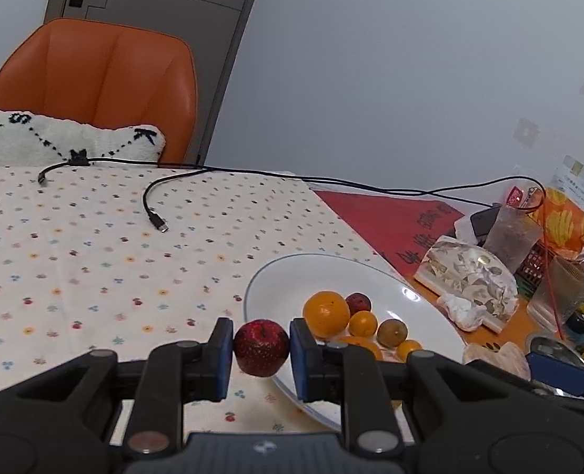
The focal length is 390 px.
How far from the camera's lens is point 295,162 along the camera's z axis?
54.81 inches

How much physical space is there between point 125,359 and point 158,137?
604 mm

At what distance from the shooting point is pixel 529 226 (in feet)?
1.648

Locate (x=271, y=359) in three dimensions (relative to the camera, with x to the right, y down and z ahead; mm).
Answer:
(-7, 44, 137)

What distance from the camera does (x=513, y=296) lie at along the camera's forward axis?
0.426 metres

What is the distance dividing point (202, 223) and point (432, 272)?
28.9cm

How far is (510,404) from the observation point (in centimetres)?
6.6

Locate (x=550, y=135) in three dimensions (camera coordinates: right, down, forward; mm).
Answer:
(581, -224, 715)

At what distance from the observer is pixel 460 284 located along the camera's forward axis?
1.500 feet

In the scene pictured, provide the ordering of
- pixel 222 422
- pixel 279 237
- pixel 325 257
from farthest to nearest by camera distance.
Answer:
1. pixel 279 237
2. pixel 325 257
3. pixel 222 422

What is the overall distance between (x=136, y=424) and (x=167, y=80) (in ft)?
2.728

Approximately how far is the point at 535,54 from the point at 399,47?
420mm

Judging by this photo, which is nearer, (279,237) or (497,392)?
(497,392)

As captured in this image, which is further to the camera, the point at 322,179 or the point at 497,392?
the point at 322,179

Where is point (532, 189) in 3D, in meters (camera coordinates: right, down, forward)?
(0.535, -0.103, 0.745)

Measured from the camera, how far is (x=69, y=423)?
0.189 feet

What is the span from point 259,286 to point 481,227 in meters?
0.504

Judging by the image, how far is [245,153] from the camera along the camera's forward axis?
1643 mm

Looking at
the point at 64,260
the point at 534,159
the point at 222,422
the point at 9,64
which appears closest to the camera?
the point at 222,422

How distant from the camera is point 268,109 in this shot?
1.510 metres

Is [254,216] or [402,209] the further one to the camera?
[402,209]

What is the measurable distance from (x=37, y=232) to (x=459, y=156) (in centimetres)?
91.4

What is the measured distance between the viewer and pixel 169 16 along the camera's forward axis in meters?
1.415
